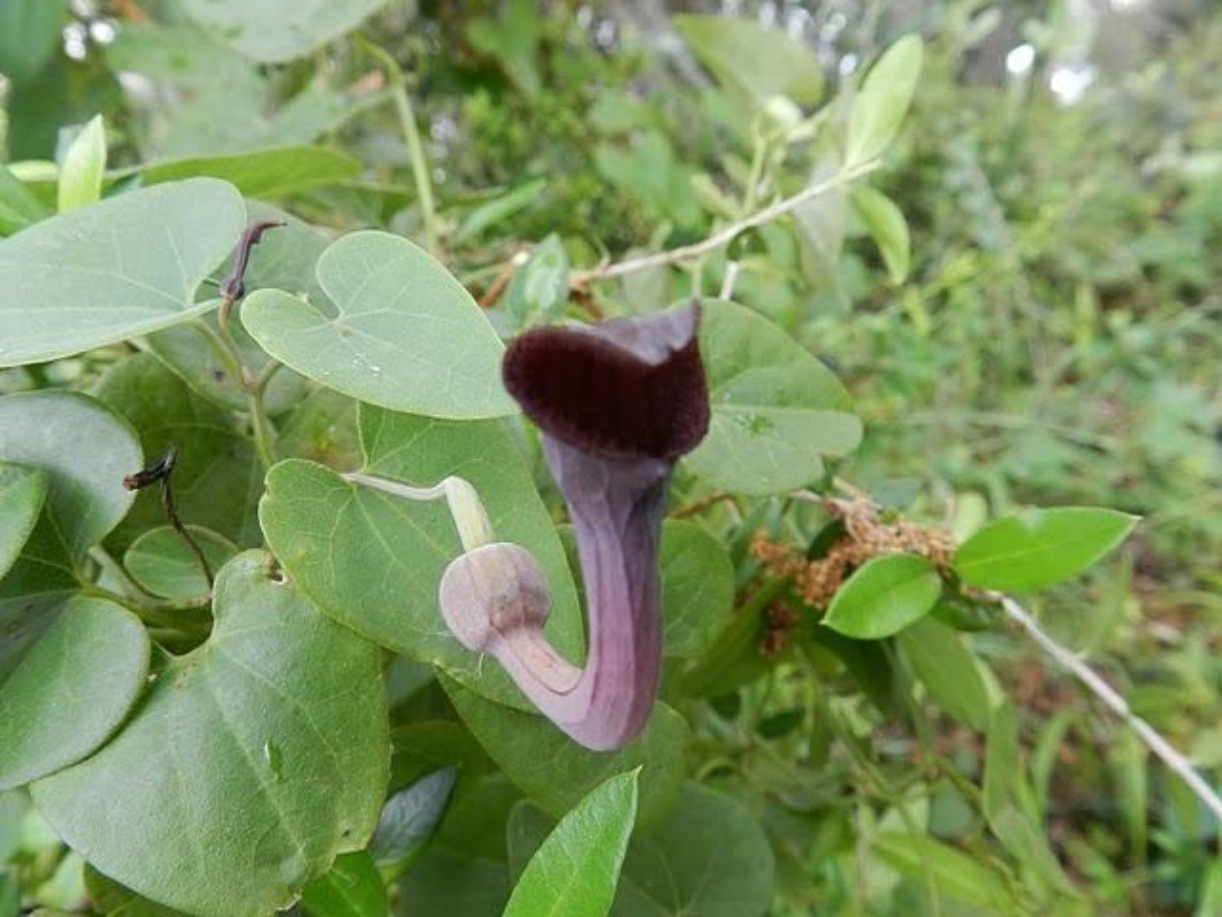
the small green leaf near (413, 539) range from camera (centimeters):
14
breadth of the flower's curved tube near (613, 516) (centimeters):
2
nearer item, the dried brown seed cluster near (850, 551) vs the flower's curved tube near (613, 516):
flower's curved tube
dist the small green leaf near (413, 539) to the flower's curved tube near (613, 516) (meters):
0.03
